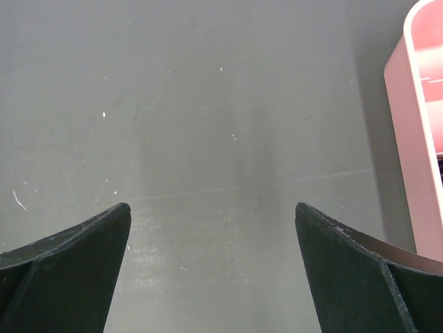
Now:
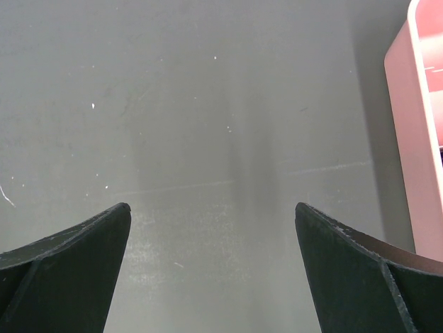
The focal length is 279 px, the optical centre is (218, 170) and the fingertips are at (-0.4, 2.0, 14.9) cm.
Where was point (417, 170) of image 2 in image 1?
[417, 178]
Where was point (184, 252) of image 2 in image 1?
[189, 256]
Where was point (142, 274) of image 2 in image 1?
[148, 278]
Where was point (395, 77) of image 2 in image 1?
[394, 87]
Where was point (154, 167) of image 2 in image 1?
[162, 173]
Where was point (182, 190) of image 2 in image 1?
[188, 196]
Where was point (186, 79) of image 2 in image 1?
[194, 90]
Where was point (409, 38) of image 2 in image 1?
[405, 51]
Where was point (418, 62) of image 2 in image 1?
[414, 74]
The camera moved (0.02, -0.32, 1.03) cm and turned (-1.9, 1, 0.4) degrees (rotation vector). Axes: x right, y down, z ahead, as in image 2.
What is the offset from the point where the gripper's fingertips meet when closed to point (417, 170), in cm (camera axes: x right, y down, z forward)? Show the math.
In image 1: (417, 178)
Lens distortion: small
With the camera's turn undone = (417, 178) rotated by (1.9, -1, -0.4) degrees = (410, 167)
Shift in x = 410 − 417 = -7 px, too small to triangulate
Depth ≈ 23.3 cm
Right of the camera ≈ 16.9 cm
Down from the camera ≈ 0.0 cm
Offset = (right, down, depth) − fingertips = (16.9, 0.0, 23.3) − (-0.4, 2.0, 14.9) = (17.3, -2.0, 8.4) cm
Between the fingers? no
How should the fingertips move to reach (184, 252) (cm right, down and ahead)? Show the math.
In image 1: (189, 256)
Lens distortion: small
With the camera's turn undone = (189, 256) rotated by (1.9, -1, -0.4) degrees = (185, 246)
Shift in y = 246 − 252 = -6 px, too small to triangulate
Depth ≈ 32.2 cm
Right of the camera = (x − centre x) × depth ÷ focal length = (184 − 218) × 32.2 ÷ 279 = -3.9 cm
Down from the camera = (y − centre y) × depth ÷ focal length = (252 − 170) × 32.2 ÷ 279 = 9.5 cm
Offset = (right, down, depth) − fingertips = (-3.9, 9.5, 32.2) − (-0.4, 2.0, 14.9) = (-3.5, 7.5, 17.3) cm
Between the fingers? no
